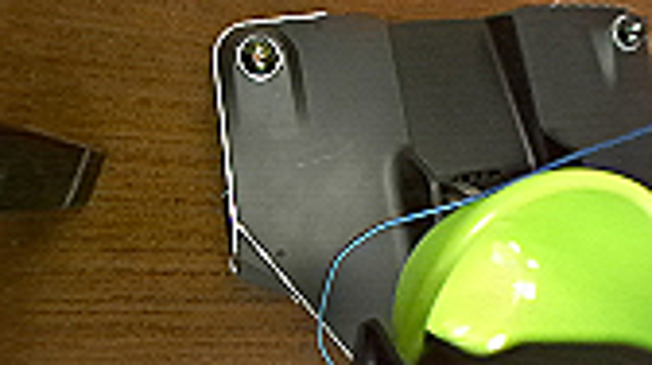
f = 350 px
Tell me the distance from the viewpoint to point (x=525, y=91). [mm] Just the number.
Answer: 508
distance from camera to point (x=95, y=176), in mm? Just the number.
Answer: 672
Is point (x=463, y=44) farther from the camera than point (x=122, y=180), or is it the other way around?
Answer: point (x=122, y=180)
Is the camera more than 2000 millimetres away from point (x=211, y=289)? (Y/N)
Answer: N
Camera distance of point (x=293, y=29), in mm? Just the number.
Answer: 440
